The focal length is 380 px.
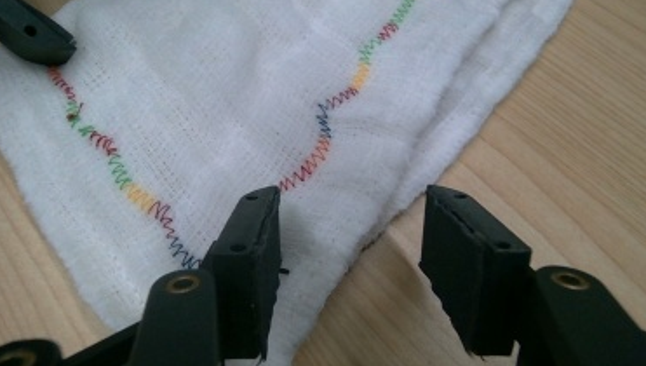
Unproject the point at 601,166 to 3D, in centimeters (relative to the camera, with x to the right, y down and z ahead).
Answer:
(9.8, -0.6, 13.3)

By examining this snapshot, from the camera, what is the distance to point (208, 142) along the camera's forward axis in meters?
0.125

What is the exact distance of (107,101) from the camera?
12.9 centimetres

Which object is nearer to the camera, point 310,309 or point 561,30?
point 310,309

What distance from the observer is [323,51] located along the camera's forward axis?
0.140 m

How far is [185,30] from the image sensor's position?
13.9cm

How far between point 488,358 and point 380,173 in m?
0.061

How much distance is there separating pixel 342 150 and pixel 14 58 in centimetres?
12.3

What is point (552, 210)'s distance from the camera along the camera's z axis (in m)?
0.125

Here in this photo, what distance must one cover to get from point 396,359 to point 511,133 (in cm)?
8.9

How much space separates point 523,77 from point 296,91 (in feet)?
0.296

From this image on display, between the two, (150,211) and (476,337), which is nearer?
(476,337)

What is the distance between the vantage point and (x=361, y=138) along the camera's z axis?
12.6 centimetres

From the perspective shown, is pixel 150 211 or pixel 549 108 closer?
pixel 150 211

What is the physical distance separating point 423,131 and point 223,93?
0.071m

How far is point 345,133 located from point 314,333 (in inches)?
2.49

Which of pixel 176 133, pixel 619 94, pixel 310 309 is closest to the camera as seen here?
pixel 310 309

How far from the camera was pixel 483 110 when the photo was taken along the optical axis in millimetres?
141

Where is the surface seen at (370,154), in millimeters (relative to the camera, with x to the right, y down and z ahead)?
(15, -9, 123)

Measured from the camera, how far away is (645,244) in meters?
0.121

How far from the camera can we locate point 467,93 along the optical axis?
14.4cm

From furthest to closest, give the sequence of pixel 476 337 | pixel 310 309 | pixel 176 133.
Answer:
pixel 176 133 → pixel 310 309 → pixel 476 337

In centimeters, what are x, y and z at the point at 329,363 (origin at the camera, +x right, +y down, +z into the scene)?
(0.2, 4.9, 10.1)
